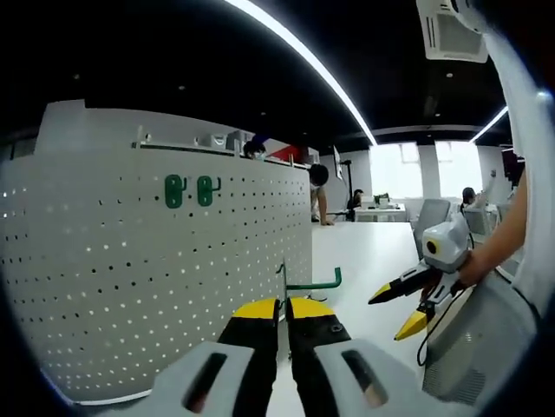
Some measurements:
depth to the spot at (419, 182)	423.9 centimeters
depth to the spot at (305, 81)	233.0 centimeters
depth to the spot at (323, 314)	7.7 centimeters
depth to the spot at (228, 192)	29.1 centimeters
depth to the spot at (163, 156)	19.9 centimeters
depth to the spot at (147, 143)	160.6 centimeters
